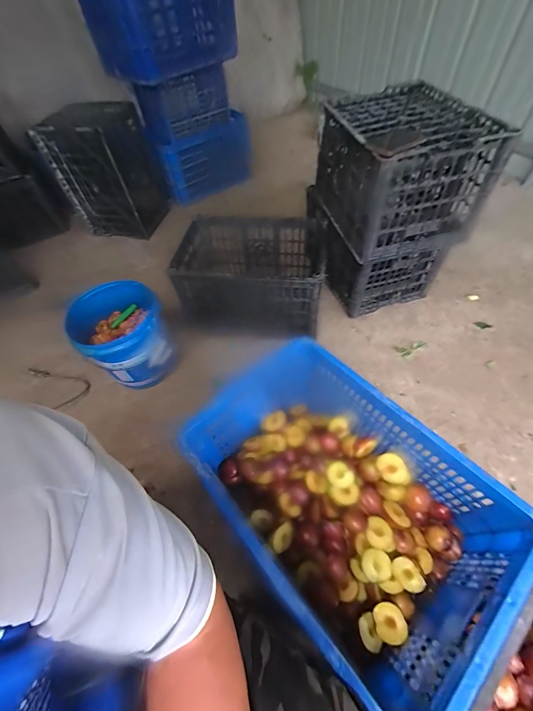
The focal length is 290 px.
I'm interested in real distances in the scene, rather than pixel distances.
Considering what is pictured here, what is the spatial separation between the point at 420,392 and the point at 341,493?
46.4cm

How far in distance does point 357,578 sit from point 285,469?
0.858 ft

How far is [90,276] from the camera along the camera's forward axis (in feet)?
5.211

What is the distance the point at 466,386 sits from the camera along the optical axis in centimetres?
92.6

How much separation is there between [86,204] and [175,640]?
1.572m

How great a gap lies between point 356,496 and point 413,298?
84.4 centimetres

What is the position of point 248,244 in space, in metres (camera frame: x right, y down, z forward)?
(-0.070, -0.436, 1.142)

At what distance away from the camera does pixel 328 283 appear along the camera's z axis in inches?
46.54

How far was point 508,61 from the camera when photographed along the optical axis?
61.52 inches

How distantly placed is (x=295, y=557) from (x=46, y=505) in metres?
0.651

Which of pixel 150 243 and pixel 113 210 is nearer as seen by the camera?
pixel 113 210

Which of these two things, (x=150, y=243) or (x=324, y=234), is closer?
(x=324, y=234)

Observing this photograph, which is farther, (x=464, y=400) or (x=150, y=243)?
(x=150, y=243)

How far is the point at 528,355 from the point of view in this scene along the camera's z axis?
1003mm

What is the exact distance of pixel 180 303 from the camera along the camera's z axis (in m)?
1.776

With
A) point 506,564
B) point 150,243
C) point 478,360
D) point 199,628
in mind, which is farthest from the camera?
point 150,243

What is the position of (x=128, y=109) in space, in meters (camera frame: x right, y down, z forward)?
(-0.531, -0.946, 1.117)

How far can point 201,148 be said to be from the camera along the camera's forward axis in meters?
1.452

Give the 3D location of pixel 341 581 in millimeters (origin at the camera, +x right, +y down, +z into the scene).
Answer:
(156, 471, 606)

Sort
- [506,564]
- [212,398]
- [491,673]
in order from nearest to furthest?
[491,673] → [506,564] → [212,398]

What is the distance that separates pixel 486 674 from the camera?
36.2cm

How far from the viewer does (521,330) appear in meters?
1.067

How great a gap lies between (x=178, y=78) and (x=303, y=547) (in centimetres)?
148.9
